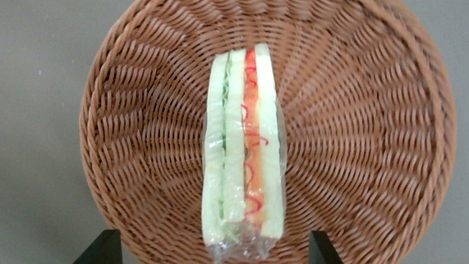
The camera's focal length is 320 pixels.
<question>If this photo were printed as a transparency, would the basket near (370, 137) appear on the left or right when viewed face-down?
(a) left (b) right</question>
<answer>a</answer>
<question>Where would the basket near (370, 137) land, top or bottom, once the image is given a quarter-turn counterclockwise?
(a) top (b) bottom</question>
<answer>a</answer>
